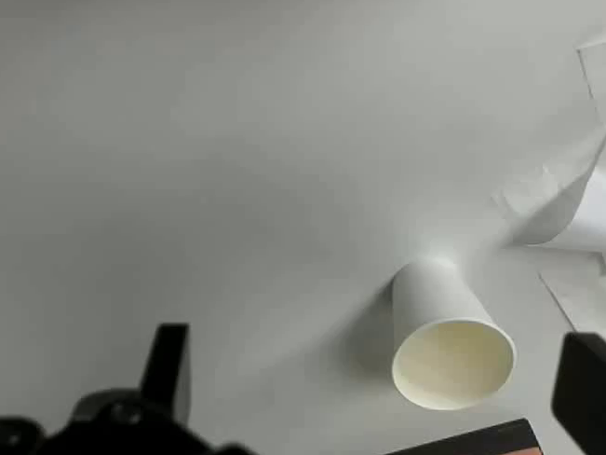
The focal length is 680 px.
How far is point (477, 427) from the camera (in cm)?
67.8
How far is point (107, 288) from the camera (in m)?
0.607
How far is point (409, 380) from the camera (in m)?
0.530
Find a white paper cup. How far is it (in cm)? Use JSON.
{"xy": [453, 358], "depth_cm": 55.7}
